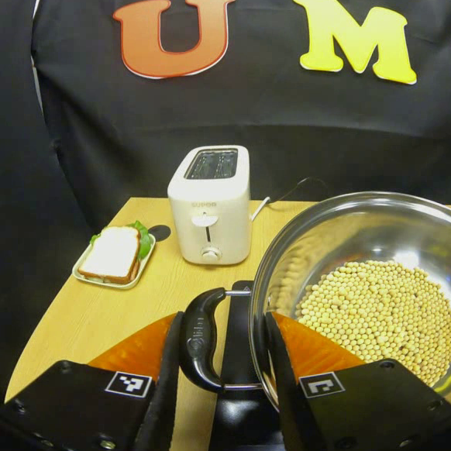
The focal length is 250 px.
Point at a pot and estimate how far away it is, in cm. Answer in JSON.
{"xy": [367, 225], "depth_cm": 21.6}
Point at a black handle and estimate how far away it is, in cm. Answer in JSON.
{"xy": [198, 329], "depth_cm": 11.6}
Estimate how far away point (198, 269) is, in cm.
41.1
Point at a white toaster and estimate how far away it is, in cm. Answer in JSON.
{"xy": [208, 184], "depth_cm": 35.0}
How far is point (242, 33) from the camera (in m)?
0.44
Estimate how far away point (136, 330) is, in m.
0.30
